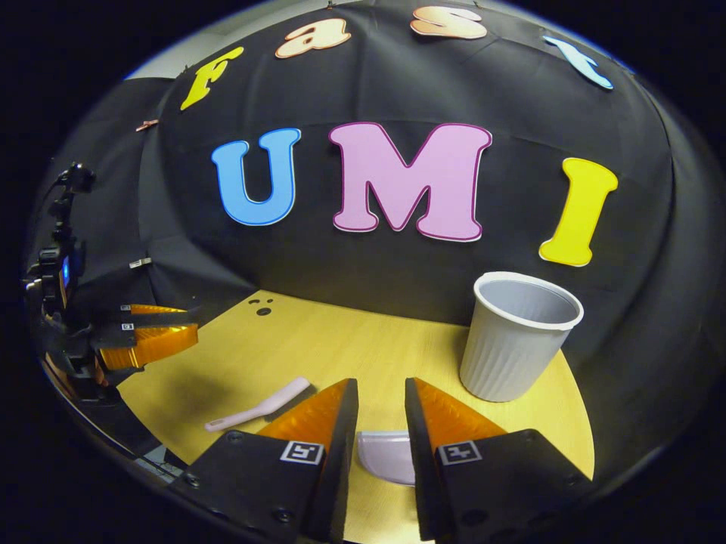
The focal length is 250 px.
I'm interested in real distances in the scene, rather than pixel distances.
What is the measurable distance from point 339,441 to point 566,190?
57.9 centimetres

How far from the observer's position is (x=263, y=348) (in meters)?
0.574

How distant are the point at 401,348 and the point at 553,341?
0.362m

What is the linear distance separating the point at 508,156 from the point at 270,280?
776mm

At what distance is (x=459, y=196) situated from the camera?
0.446 m

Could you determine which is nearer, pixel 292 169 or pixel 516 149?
pixel 516 149

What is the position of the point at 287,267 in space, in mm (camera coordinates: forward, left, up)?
(706, 228, 17)

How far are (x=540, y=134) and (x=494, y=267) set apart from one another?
36.5 cm

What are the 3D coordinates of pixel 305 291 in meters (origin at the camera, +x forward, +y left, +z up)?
(0.744, 0.180, -0.068)

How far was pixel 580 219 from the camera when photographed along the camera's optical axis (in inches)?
14.13

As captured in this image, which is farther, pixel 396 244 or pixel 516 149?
pixel 396 244

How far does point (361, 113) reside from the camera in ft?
1.322

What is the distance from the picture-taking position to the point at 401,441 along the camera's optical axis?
30.7 cm

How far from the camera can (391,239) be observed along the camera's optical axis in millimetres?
553

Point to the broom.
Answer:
(260, 409)

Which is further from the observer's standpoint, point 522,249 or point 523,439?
point 522,249

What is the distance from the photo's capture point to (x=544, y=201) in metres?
0.384

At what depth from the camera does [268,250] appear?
2.262ft
